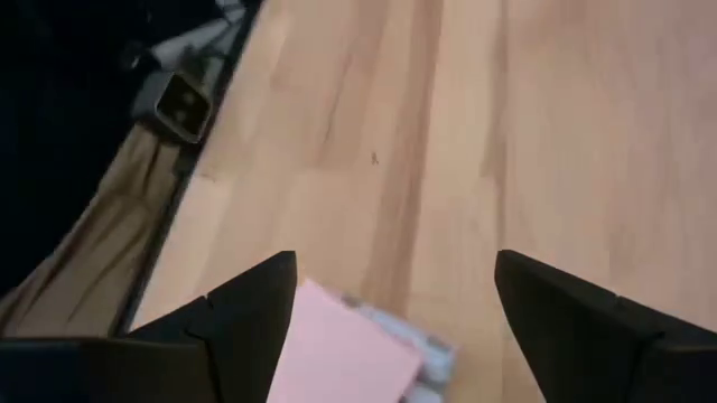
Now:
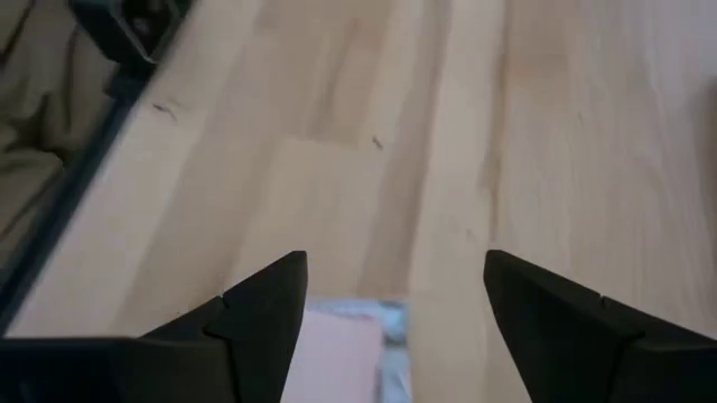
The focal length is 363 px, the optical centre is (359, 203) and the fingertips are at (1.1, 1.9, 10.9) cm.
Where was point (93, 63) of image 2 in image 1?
[166, 152]
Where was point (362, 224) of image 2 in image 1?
[364, 235]
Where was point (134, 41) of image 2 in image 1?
[178, 131]
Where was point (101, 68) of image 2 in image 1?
[171, 155]
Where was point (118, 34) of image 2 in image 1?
[167, 128]
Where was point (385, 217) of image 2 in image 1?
[385, 226]
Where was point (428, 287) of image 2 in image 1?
[434, 289]
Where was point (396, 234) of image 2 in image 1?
[396, 240]
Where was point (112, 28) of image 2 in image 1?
[163, 125]
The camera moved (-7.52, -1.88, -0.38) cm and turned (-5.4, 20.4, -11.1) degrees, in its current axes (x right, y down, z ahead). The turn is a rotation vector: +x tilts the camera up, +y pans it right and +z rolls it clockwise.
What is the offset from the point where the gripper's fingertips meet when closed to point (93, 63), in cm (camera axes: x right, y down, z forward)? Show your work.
Match in image 1: (166, 152)
Lens distortion: small
Without the rotation = (166, 152) rotated by (5.4, -20.4, 11.1) degrees = (-34, 28)
Disparity in x = -34 - 93 = -127 px
Pixels from centre = -34 - 359 = -393 px
Depth = (focal length · move right - pixels from centre · move ahead) / disparity = (363 · (-7.52) - (-393) · (-0.38)) / (-127) = (-2729.76 - 149.34) / (-127) = -2879.1 / (-127) = 22.7 cm
Right of the camera ≈ -16.9 cm
Down from the camera ≈ -8.9 cm
Offset = (right, down, depth) - fingertips = (-16.9, -8.9, 22.7) - (1.1, 1.9, 10.9) = (-18.0, -10.8, 11.8) cm
Is that point where the fingertips would close? no
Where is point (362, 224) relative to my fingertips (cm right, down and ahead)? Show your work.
Match in image 1: (364, 235)
Lens distortion: small
Without the rotation = (364, 235) rotated by (5.4, -20.4, 11.1) degrees = (227, 189)
Disparity in x = 227 - 362 = -135 px
Pixels from centre = 227 - 359 = -132 px
Depth = (focal length · move right - pixels from centre · move ahead) / disparity = (363 · (-7.52) - (-132) · (-0.38)) / (-135) = (-2729.76 - 50.16) / (-135) = -2779.92 / (-135) = 20.6 cm
Right of the camera = (x - centre x) · depth / focal length = (362 - 359) · 20.6 / 363 = 0.2 cm
Down from the camera = (y - centre y) · depth / focal length = (224 - 203) · 20.6 / 363 = 1.2 cm
Offset = (right, down, depth) - fingertips = (0.2, 1.2, 20.6) - (1.1, 1.9, 10.9) = (-0.9, -0.7, 9.7) cm
Is that point where the fingertips would close? no
